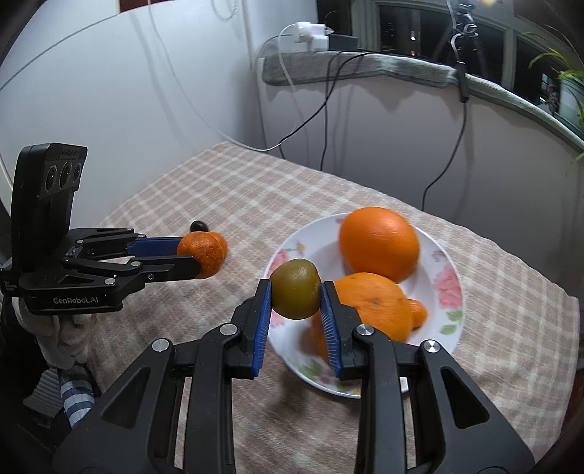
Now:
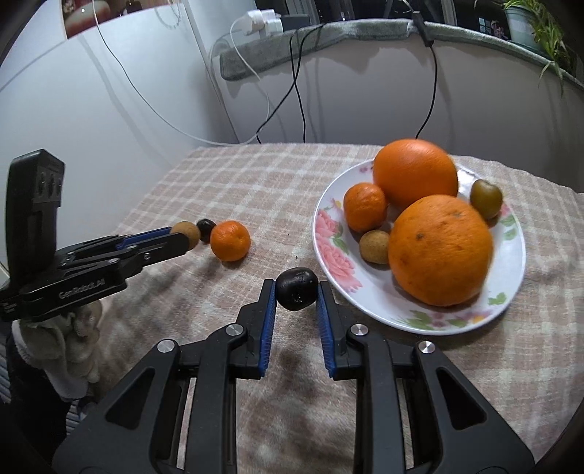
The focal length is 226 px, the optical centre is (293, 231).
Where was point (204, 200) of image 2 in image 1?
[209, 199]
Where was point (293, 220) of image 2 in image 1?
[268, 246]
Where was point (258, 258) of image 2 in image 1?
[229, 269]
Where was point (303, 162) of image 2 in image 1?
[303, 190]
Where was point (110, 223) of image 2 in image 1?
[127, 191]
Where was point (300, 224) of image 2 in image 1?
[272, 251]
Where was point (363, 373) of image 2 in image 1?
on the gripper
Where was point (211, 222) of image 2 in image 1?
[203, 225]
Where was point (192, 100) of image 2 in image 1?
[229, 95]
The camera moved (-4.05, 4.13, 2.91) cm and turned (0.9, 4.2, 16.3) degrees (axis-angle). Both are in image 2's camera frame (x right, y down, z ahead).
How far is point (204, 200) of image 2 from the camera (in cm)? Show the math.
Same point in image 1: (209, 199)
Lens distortion: too large to triangulate
Depth by eye ≈ 29.3 cm
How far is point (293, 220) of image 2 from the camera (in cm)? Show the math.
Same point in image 1: (268, 246)
Lens distortion: small
Corrected for the turn = (268, 246) rotated by (-0.9, -4.2, -16.3) degrees = (257, 259)
Disparity in y = 259 - 220 = 39 px
Pixels from centre = 259 - 231 = 28 px
Depth = (focal length × move down - pixels from centre × move ahead) / disparity = (226 × 4.13 - 28 × 2.91) / 39 = (933.38 - 81.48) / 39 = 851.9 / 39 = 21.8 cm
